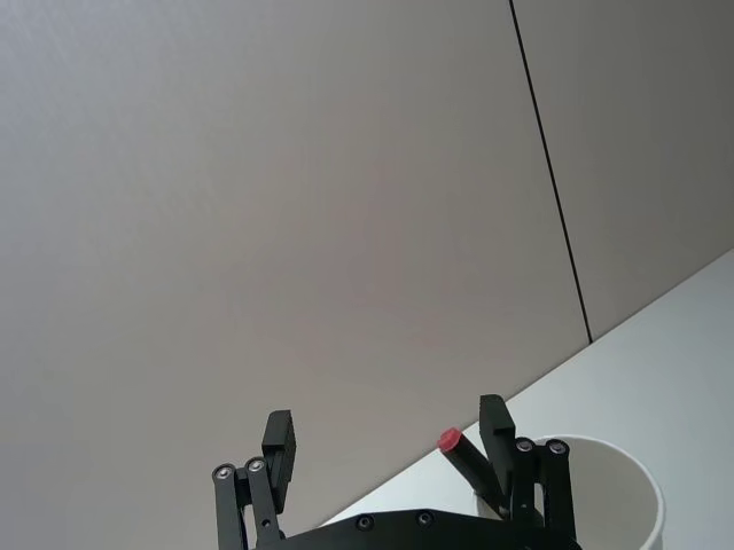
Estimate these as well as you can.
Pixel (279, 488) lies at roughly 15.3 centimetres from the camera.
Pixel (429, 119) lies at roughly 40.3 centimetres from the camera.
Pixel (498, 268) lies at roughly 45.7 centimetres from the camera.
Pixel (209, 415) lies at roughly 36.3 centimetres from the camera.
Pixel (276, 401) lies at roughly 38.4 centimetres from the camera.
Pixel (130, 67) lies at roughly 30.9 centimetres from the camera.
